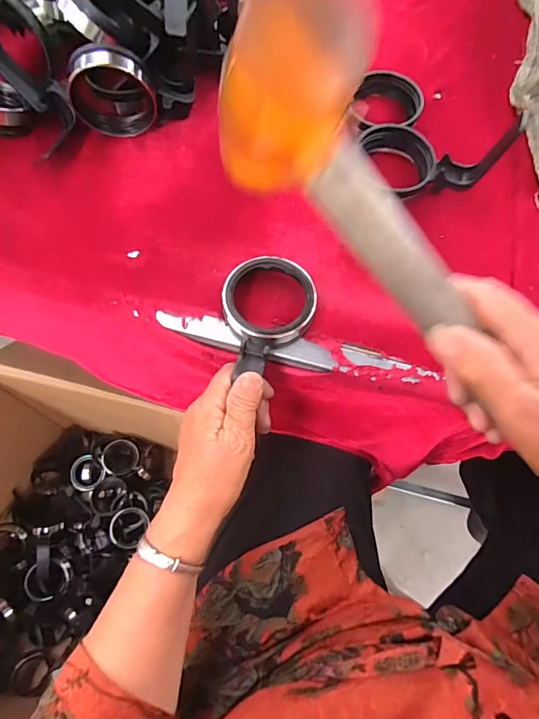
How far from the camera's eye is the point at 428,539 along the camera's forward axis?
3.294ft

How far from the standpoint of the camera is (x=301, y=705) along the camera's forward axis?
20.9cm

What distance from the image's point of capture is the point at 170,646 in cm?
26.0

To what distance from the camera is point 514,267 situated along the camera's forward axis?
0.35 metres

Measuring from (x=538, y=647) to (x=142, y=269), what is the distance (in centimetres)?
44.7

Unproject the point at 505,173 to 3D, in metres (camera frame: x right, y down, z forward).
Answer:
(0.218, -0.171, 0.382)

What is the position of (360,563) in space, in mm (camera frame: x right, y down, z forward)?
(85, 191, 387)

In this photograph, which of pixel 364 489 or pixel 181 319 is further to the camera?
pixel 364 489

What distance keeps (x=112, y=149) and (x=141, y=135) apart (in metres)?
0.03

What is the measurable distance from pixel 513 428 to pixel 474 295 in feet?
0.23

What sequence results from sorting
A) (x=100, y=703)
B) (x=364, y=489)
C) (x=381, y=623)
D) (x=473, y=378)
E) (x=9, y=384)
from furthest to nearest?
(x=9, y=384) → (x=364, y=489) → (x=381, y=623) → (x=100, y=703) → (x=473, y=378)

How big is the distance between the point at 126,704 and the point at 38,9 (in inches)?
20.12

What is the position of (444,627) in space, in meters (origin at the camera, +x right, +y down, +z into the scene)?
(0.127, 0.194, 0.300)

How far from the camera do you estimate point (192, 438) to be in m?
0.29

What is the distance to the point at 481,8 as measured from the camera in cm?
48.2

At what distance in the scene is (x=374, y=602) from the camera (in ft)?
1.16

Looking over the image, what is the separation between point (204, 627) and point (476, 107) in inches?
21.68

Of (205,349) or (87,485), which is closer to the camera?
(205,349)

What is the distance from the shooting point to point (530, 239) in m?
0.36

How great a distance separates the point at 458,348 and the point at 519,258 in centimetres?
20.3

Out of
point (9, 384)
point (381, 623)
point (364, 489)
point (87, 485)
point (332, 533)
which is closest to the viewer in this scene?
point (381, 623)

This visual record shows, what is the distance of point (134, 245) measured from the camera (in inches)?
13.78

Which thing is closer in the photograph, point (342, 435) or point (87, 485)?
point (342, 435)
